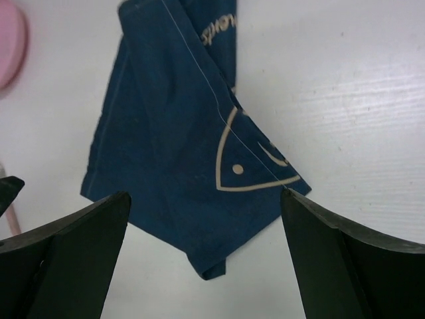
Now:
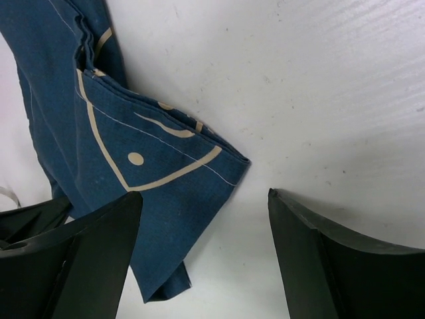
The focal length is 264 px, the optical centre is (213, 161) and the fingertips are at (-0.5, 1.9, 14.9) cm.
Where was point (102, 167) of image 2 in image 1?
[208, 168]
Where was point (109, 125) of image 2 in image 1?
[235, 143]
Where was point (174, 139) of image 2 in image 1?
[272, 164]
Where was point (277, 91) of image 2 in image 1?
[342, 156]
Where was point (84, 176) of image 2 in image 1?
[186, 170]
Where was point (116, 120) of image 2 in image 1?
[241, 142]
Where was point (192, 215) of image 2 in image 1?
[261, 214]
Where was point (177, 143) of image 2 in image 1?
[274, 167]
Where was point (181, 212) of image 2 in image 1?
[251, 212]
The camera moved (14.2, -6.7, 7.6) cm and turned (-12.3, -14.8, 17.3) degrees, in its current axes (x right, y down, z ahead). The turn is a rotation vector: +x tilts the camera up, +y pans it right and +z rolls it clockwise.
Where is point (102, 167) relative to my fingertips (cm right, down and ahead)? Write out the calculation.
Same point in image 1: (208, 168)
Lens distortion: small
Corrected for the turn = (208, 168) rotated by (12.3, 14.8, -17.3) degrees = (271, 101)
Shift in x = 271 - 102 = 169 px
Pixels from centre = 271 - 213 = 58 px
Depth = (focal length * move right - pixels from centre * move ahead) / shift = (264 * 14.2 - 58 * 7.6) / 169 = (3748.8 - 440.8) / 169 = 3308 / 169 = 19.6 cm
Right of the camera = (x - centre x) * depth / focal length = (102 - 213) * 19.6 / 264 = -8.2 cm
Down from the camera = (y - centre y) * depth / focal length = (167 - 161) * 19.6 / 264 = 0.4 cm
Offset = (right, down, depth) - fingertips = (-8.2, 0.4, 19.6) - (-0.5, 1.9, 14.9) = (-7.7, -1.5, 4.7) cm
Is that point where the fingertips would close? no
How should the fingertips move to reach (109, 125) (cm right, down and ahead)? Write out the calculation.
Same point in image 1: (235, 143)
Lens distortion: small
Corrected for the turn = (235, 143) rotated by (12.3, 14.8, -17.3) degrees = (292, 65)
Shift in x = 292 - 109 = 183 px
Pixels from centre = 292 - 213 = 79 px
Depth = (focal length * move right - pixels from centre * move ahead) / shift = (264 * 14.2 - 79 * 7.6) / 183 = (3748.8 - 600.4) / 183 = 3148.4 / 183 = 17.2 cm
Right of the camera = (x - centre x) * depth / focal length = (109 - 213) * 17.2 / 264 = -6.8 cm
Down from the camera = (y - centre y) * depth / focal length = (125 - 161) * 17.2 / 264 = -2.3 cm
Offset = (right, down, depth) - fingertips = (-6.8, -2.3, 17.2) - (-0.5, 1.9, 14.9) = (-6.3, -4.2, 2.3) cm
Is that point where the fingertips would close? no
